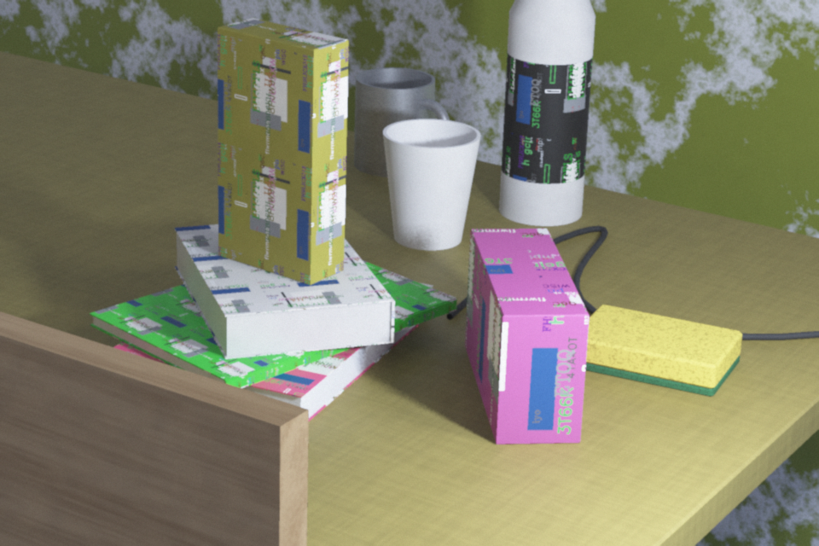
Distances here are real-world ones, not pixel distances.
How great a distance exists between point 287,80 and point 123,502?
57.3cm

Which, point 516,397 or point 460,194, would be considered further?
point 460,194

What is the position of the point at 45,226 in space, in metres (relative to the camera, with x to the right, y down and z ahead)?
(-0.320, -0.041, 1.724)

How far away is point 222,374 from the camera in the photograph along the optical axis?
1.36 metres

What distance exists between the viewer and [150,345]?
141.4 centimetres

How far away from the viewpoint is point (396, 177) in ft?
5.51

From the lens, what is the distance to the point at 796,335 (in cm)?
153.9

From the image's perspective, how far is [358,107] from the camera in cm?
187.5

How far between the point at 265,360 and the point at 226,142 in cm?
17.1

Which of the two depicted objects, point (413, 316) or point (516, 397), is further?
point (413, 316)

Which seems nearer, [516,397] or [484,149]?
[516,397]

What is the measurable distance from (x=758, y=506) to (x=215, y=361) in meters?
1.05

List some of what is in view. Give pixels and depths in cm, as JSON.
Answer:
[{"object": "box", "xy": [525, 336], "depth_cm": 132.4}, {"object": "book", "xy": [281, 303], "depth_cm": 140.0}]

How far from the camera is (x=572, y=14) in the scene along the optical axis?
5.581 feet

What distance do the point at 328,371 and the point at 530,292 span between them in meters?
0.16

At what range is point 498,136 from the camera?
2312 mm

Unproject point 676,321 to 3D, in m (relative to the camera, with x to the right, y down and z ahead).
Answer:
(0.205, 0.037, 1.503)

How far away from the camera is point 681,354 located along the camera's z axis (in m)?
1.44
